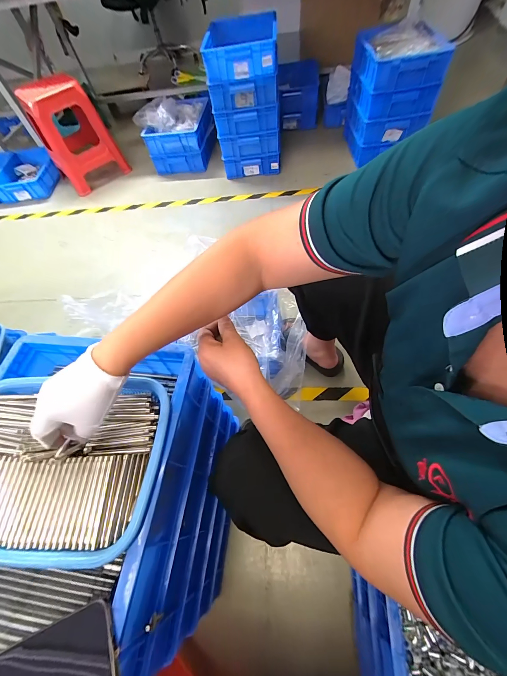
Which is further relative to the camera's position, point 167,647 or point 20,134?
point 20,134

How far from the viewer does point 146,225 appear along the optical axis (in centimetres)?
135.7

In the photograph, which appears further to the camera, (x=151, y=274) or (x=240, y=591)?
(x=151, y=274)

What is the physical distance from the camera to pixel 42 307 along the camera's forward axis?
3.903 feet

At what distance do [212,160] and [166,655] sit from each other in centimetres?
179.9

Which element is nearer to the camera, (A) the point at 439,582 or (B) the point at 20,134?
(A) the point at 439,582

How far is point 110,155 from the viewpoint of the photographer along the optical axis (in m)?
1.517

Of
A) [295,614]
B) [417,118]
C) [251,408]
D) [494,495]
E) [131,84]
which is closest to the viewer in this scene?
[494,495]

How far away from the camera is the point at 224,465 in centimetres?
37.1

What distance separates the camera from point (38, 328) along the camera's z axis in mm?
1136

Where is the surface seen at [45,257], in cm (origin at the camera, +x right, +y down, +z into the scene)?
(-99.1, -38.1, 135.1)

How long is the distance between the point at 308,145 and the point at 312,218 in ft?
5.298

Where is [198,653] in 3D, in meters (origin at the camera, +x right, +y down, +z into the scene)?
(-0.115, 0.658, 0.593)

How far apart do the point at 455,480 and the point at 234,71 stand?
4.820 ft

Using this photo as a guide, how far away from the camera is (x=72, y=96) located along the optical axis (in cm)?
129.8

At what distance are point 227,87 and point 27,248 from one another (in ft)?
3.865

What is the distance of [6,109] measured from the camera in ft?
5.906

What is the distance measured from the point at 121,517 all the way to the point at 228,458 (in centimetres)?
13.5

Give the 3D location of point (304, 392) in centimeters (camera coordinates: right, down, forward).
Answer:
(15.8, 17.0, 88.3)

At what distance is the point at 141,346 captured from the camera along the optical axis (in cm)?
31.4

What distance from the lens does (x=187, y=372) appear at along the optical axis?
0.400 meters

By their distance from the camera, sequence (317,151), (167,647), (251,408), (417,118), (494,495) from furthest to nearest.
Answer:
(317,151)
(417,118)
(167,647)
(251,408)
(494,495)

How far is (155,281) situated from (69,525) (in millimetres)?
1207
